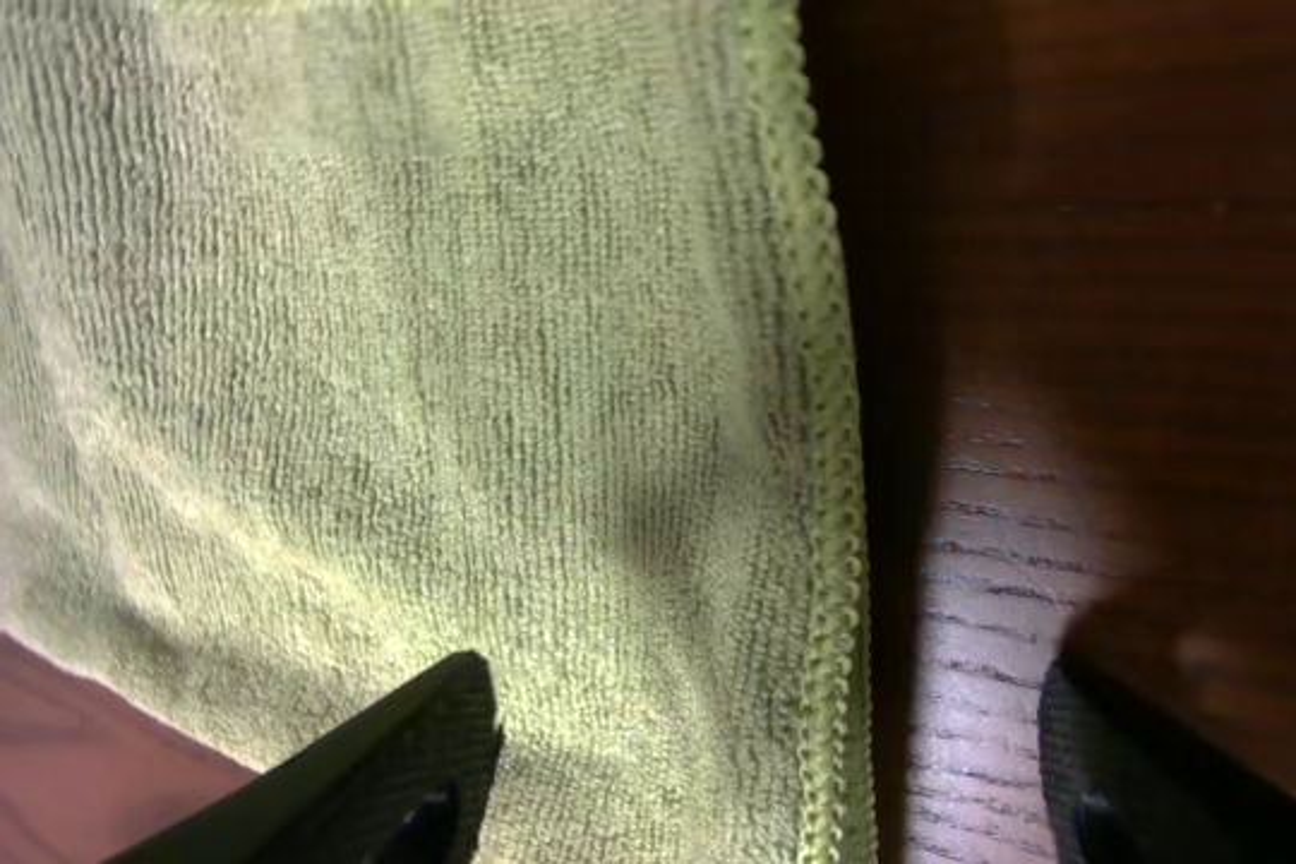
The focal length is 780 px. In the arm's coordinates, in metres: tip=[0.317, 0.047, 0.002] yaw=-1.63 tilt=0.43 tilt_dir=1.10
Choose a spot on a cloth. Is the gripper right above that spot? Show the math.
Cloth: pixel (428, 409)
Going straight down, the gripper lands at: (779, 686)
Error right in the picture ≈ -0.059 m
Error up in the picture ≈ 0.031 m
Picture right, in the arm's axes = (cos(yaw), sin(yaw)) = (cos(-1.63), sin(-1.63)) = (-0.059, -0.998)
Picture up, in the arm's axes = (-sin(yaw), cos(yaw)) = (0.998, -0.059)
Move = error right × picture right + error up × picture up = -0.059 × (-0.059, -0.998) + 0.031 × (0.998, -0.059) = (0.034, 0.057) m
Target = tip + move = (0.317, 0.047) + (0.034, 0.057) = (0.351, 0.104) m
Length of the move = √(0.034² + 0.057²) = 0.066 m
Lined up (within 0.02 m)? 0.066 ≥ 0.02, so no
